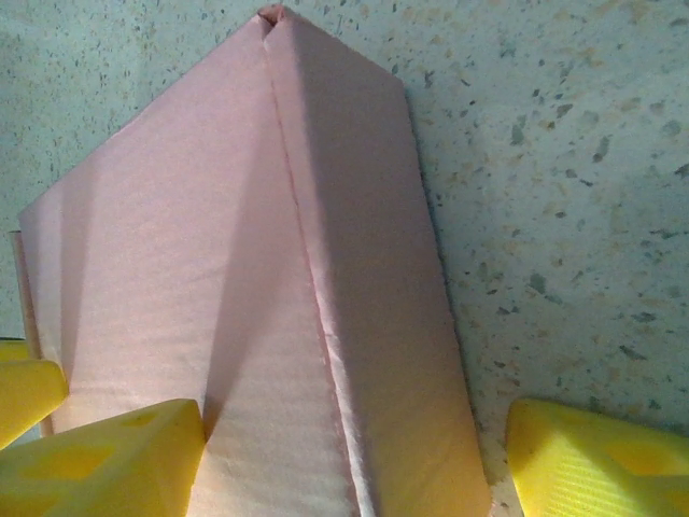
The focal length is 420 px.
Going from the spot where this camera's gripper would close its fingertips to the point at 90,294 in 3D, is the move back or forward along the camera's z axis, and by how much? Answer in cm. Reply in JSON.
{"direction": "forward", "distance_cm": 3.2}

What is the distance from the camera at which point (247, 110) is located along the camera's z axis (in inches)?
3.00

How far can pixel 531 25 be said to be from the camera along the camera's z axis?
8.5 cm

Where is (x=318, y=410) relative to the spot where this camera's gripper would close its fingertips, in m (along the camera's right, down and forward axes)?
(-0.006, -0.009, -0.020)

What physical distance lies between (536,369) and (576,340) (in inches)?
0.42

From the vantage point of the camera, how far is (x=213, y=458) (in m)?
0.093

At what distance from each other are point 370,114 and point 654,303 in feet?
0.211

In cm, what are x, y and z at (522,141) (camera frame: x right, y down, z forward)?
(3.7, -2.5, 8.8)

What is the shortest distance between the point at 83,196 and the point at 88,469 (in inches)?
3.13

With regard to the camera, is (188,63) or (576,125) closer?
(576,125)

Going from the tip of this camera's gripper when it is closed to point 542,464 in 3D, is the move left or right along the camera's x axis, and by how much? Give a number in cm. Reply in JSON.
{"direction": "right", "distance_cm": 3.5}

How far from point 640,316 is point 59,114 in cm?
27.0

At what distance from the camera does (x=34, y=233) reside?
0.149 m

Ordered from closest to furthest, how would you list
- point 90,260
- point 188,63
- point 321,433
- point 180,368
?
1. point 321,433
2. point 180,368
3. point 90,260
4. point 188,63

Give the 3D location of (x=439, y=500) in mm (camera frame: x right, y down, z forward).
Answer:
(18, 46, 82)

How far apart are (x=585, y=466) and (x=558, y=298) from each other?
34mm

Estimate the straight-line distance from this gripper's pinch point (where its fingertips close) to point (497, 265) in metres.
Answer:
0.047

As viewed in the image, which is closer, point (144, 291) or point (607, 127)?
point (607, 127)

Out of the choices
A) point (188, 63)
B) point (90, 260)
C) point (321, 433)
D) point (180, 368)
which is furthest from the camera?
point (188, 63)

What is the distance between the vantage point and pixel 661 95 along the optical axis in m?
0.073

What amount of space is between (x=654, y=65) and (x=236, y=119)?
0.075m

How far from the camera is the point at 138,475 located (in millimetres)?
68

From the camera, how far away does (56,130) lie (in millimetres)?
229

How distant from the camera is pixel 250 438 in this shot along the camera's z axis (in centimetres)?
8.5

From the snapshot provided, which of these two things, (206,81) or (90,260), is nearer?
(206,81)

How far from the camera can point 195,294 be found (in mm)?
91

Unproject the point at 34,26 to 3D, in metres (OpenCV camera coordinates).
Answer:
(-0.173, -0.132, 0.233)
